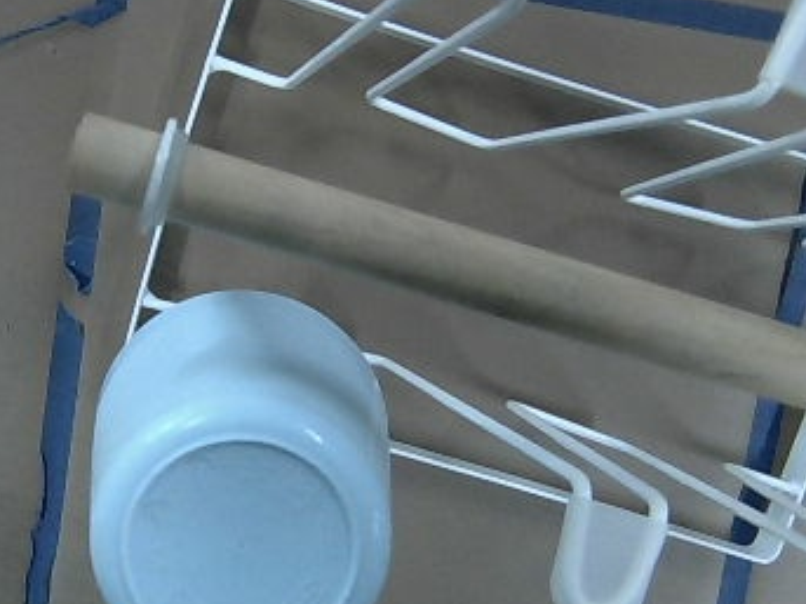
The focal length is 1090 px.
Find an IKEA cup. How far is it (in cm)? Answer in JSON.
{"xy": [240, 515], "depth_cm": 20.1}
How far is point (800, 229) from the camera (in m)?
0.36
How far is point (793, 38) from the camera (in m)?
0.20
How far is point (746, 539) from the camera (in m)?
0.37
